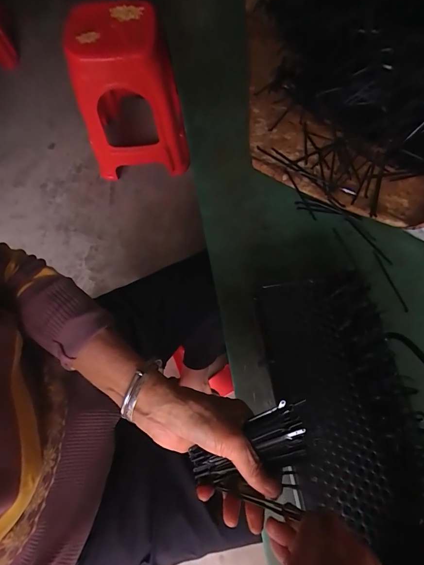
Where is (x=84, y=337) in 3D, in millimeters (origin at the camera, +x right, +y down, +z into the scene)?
(-129, 55, 305)

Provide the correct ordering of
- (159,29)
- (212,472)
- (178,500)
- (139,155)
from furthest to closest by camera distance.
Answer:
(139,155) > (159,29) > (178,500) > (212,472)

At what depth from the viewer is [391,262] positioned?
1.632 ft

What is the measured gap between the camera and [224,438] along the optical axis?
26.3 cm

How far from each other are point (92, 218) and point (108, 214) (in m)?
0.071

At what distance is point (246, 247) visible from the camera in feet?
1.598

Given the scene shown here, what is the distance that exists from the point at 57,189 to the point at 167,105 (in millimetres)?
607

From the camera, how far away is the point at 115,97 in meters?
1.401

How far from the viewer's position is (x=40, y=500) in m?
0.310

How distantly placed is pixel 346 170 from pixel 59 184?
1229 millimetres

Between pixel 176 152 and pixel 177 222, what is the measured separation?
0.980ft

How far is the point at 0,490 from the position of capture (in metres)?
0.234

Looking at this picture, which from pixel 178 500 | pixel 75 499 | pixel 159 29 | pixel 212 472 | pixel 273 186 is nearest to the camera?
pixel 212 472

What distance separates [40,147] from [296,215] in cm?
139.4

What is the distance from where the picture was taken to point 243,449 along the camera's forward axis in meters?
0.266

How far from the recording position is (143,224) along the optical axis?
1231 mm

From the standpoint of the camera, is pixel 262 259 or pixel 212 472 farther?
pixel 262 259

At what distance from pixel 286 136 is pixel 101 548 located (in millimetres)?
715

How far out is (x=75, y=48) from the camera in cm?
94.6

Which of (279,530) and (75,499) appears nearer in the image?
(279,530)

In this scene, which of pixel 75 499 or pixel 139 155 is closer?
pixel 75 499

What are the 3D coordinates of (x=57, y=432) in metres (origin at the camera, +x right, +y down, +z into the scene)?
(-0.170, 0.164, 0.334)

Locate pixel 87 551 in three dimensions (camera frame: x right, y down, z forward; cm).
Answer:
(-15.6, 33.4, 38.0)
